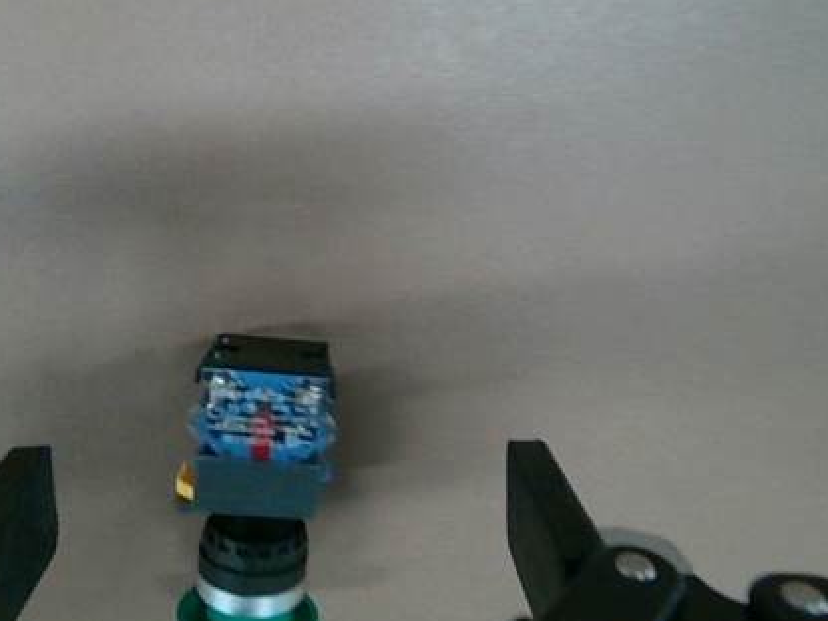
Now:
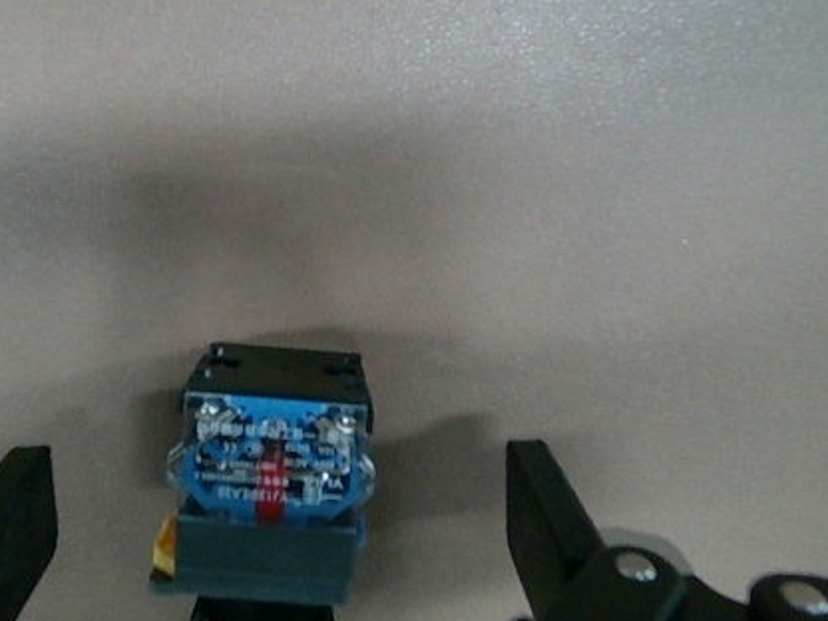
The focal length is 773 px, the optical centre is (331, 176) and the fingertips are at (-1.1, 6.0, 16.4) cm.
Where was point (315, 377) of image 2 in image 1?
[294, 358]
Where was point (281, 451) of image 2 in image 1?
[268, 410]
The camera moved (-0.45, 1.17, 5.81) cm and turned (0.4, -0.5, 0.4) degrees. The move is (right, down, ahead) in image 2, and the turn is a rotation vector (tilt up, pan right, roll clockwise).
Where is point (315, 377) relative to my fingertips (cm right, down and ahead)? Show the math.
In image 1: (294, 358)
Lens distortion: small
With the camera's turn undone = (294, 358) rotated by (-0.4, 0.5, -0.4) degrees = (302, 364)
Disparity in x = 302 - 315 = -13 px
Pixels from centre = 302 - 331 = -29 px
Depth = (focal length * move right - pixels from centre * move ahead) / disparity = (773 * (-0.45) - (-29) * 5.81) / (-13) = (-347.85 - (-168.49)) / (-13) = -179.36 / (-13) = 13.8 cm
Right of the camera = (x - centre x) * depth / focal length = (315 - 331) * 13.8 / 773 = -0.3 cm
Down from the camera = (y - centre y) * depth / focal length = (377 - 176) * 13.8 / 773 = 3.6 cm
From the fingertips = (right, down, depth) - fingertips = (-0.3, 3.6, 13.8) - (-1.1, 6.0, 16.4) = (0.8, -2.4, -2.6) cm
Between the fingers? no
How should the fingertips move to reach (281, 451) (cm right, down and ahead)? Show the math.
In image 1: (268, 410)
Lens distortion: small
With the camera's turn undone = (268, 410) rotated by (-0.4, 0.5, -0.4) degrees = (276, 416)
Disparity in y = 416 - 451 = -35 px
Pixels from centre = 416 - 176 = 240 px
Depth = (focal length * move down - pixels from centre * move ahead) / disparity = (773 * 1.17 - 240 * 5.81) / (-35) = (904.41 - 1394.4) / (-35) = -489.99 / (-35) = 14.0 cm
Right of the camera = (x - centre x) * depth / focal length = (281 - 331) * 14.0 / 773 = -0.9 cm
Down from the camera = (y - centre y) * depth / focal length = (451 - 176) * 14.0 / 773 = 5.0 cm
From the fingertips = (right, down, depth) - fingertips = (-0.9, 5.0, 14.0) - (-1.1, 6.0, 16.4) = (0.2, -1.0, -2.4) cm
Between the fingers? maybe
